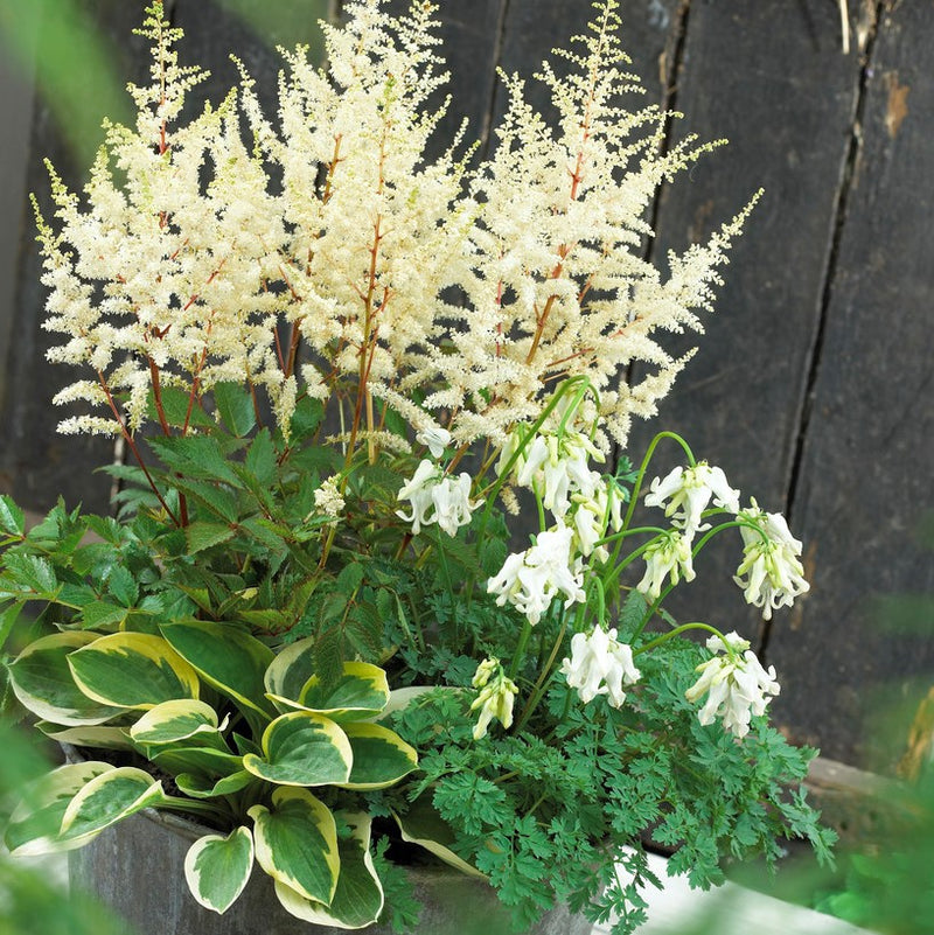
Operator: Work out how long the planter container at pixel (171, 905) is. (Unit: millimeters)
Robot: 340 mm
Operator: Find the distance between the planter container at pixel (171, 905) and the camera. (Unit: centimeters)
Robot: 107.5 cm
